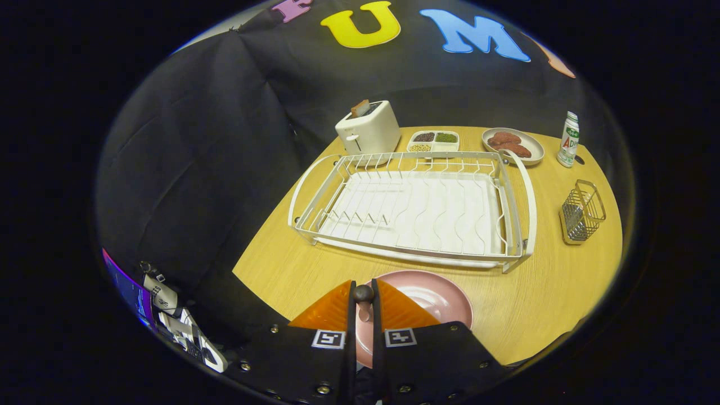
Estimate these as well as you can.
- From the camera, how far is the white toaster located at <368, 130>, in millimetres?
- 430 millimetres
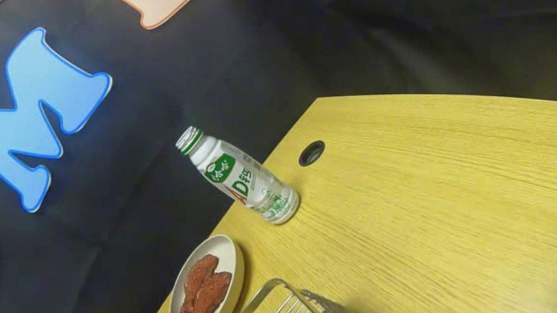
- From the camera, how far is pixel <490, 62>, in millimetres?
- 516 millimetres
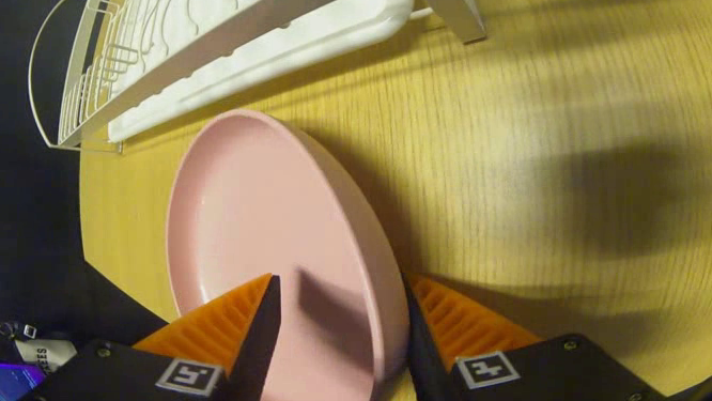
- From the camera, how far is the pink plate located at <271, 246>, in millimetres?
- 186 millimetres
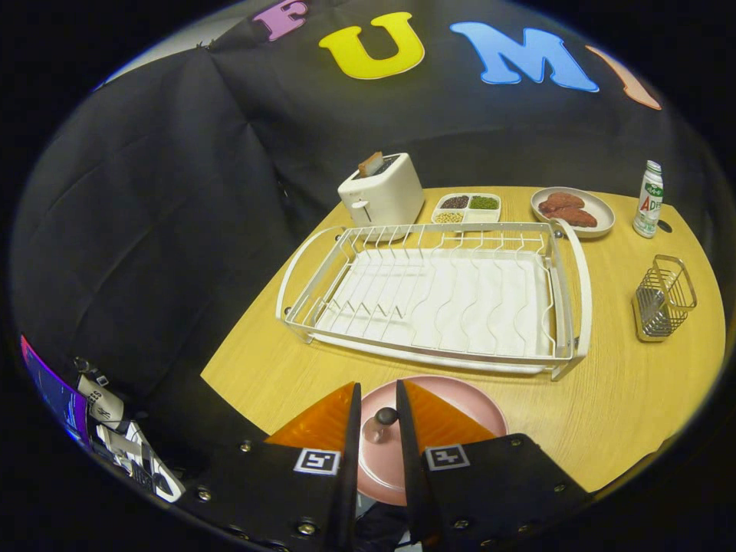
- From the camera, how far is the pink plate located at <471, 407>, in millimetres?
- 222 millimetres
